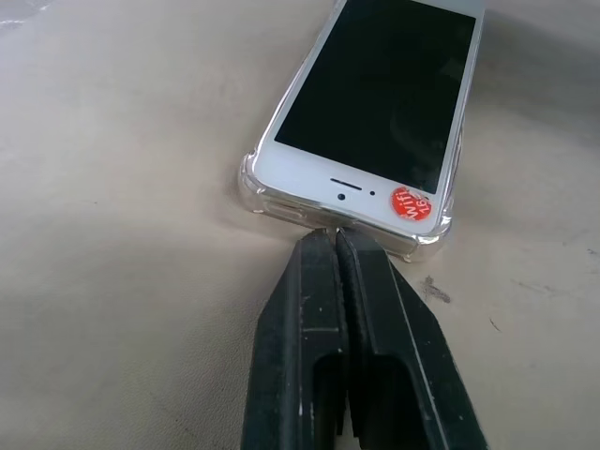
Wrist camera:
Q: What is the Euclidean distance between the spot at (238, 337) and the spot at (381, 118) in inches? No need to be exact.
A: Approx. 3 inches.
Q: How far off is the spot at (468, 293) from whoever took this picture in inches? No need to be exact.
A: Approx. 4 inches.
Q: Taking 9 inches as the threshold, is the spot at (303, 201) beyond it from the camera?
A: Nope.
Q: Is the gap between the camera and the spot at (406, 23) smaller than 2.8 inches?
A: Nope.
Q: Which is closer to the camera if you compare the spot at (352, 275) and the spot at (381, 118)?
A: The spot at (352, 275).
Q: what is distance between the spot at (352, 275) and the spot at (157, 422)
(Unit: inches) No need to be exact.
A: Approx. 2 inches.
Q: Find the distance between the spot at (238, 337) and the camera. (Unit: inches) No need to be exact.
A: Approx. 4 inches.
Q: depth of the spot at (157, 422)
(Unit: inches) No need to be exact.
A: Approx. 3 inches.
